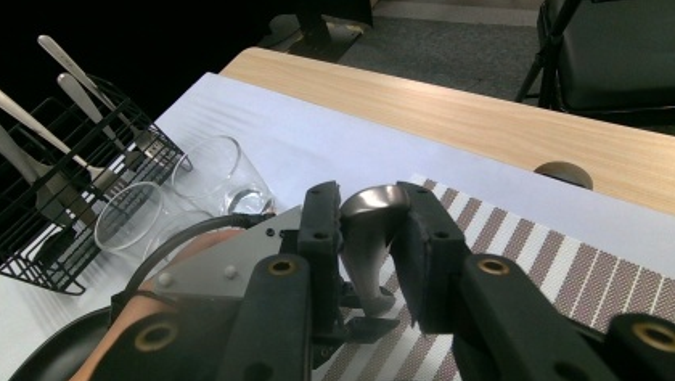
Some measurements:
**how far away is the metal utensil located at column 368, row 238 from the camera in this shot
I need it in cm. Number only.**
10.8

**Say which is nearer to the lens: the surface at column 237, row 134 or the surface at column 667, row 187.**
surface at column 667, row 187

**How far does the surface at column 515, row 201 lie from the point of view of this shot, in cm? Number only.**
30.3

